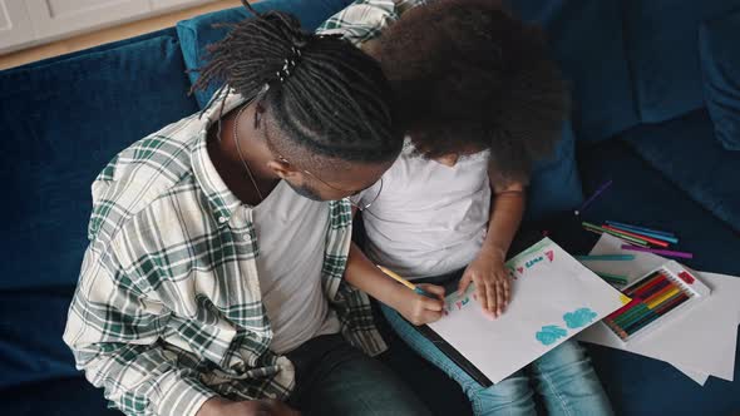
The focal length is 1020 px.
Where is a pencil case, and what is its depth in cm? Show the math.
Location: (656, 301)
Endpoints: (610, 331), (695, 276)
Span in the image = sqrt((695 - 610)^2 + (331 - 276)^2) = 101 px
True span: about 18.5 cm
Distance from the camera = focal length * true span / span in the image = 1020 * 18.5 / 101 = 186.8 cm
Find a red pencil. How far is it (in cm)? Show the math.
Location: (639, 236)
Endpoints: (602, 226), (667, 246)
Span in the image = sqrt((667 - 602)^2 + (246 - 226)^2) = 68 px
True span: about 13.3 cm
Distance from the camera = focal length * true span / span in the image = 1020 * 13.3 / 68 = 199.5 cm
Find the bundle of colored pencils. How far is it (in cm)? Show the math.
Location: (640, 238)
Endpoints: (582, 222), (692, 254)
Span in the image = sqrt((692 - 582)^2 + (254 - 222)^2) = 115 px
True span: about 22.6 cm
Distance from the camera = focal length * true span / span in the image = 1020 * 22.6 / 115 = 200.5 cm
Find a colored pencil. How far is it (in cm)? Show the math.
Location: (659, 251)
Endpoints: (622, 246), (692, 256)
Span in the image = sqrt((692 - 622)^2 + (256 - 246)^2) = 71 px
True span: about 13.7 cm
Distance from the camera = focal length * true span / span in the image = 1020 * 13.7 / 71 = 196.8 cm
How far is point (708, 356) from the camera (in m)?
1.784
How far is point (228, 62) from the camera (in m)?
1.459
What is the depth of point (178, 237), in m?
1.506
